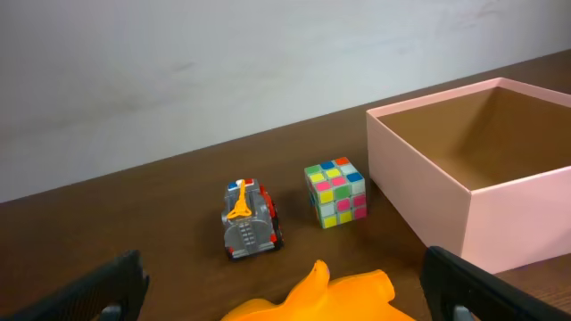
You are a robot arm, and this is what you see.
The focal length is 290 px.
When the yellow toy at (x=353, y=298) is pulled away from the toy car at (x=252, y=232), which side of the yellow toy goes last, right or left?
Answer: Left
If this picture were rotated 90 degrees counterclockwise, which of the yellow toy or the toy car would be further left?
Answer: The toy car
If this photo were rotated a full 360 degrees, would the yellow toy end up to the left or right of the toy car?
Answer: Right
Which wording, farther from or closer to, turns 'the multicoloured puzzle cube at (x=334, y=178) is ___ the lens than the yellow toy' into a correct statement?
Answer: Farther from
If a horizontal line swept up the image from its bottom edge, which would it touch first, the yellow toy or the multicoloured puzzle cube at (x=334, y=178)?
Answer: The yellow toy
